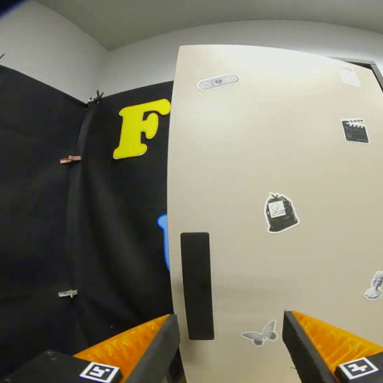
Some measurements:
Estimate how far from the lens the point at column 52, row 262 is. Tell me briefly.
Maybe 80.0 centimeters.
is the point at column 132, row 92 further away than 63 centimeters from cam
Write 1 for yes and 0 for no.
1
distance the point at column 86, row 321 and the point at column 126, row 233
Tell me briefly.
Just about 52.1 centimeters.
Depth estimate for the point at column 60, row 129, please. Answer in a sentence.
I'd estimate 93.2 centimeters.
Distance from camera to the point at column 94, row 89: does it exceed 300 centimeters? Write 1 for yes and 0 for no.
0
Tell me the distance between the point at column 132, row 92 and the point at column 94, row 89. Tell me briefly.
Estimated: 43.5 centimeters.
Depth reading at the point at column 86, row 321? Tell me briefly.
Depth: 80.1 centimeters.
